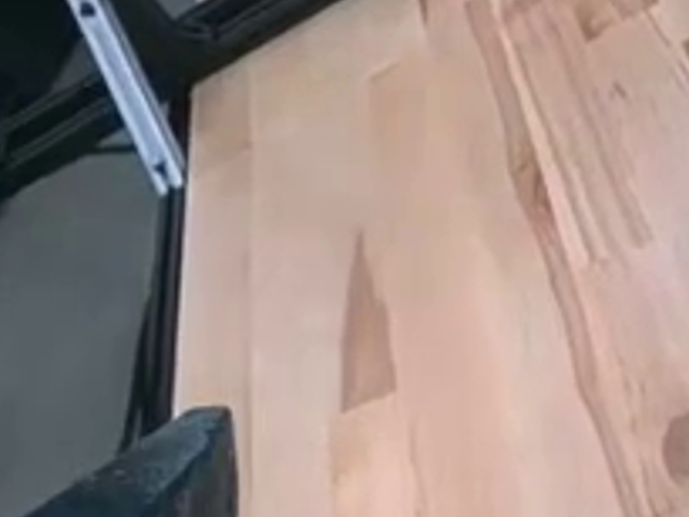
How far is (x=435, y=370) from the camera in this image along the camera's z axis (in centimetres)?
49.7

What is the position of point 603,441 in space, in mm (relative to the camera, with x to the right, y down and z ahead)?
(103, 72, 423)

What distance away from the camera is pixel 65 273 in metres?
2.425

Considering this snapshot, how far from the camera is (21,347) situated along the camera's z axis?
7.686 ft

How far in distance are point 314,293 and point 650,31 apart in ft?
0.731

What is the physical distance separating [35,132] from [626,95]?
521 millimetres

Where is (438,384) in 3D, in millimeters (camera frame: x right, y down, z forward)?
(43, 57, 491)

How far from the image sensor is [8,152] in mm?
885

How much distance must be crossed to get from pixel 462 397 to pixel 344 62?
30.4 cm

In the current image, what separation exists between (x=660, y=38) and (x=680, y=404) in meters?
0.220

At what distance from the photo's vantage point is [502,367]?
47.6 cm

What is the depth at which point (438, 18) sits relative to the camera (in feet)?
2.227

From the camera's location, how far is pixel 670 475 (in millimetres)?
397

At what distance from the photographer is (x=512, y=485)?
0.435 metres

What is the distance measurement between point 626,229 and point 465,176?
11.0 centimetres

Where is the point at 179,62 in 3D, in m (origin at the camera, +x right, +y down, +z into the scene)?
(-0.117, -0.142, 0.797)

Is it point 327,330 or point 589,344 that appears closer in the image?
point 589,344

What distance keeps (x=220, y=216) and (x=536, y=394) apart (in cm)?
28.4

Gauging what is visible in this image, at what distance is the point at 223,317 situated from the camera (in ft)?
2.007
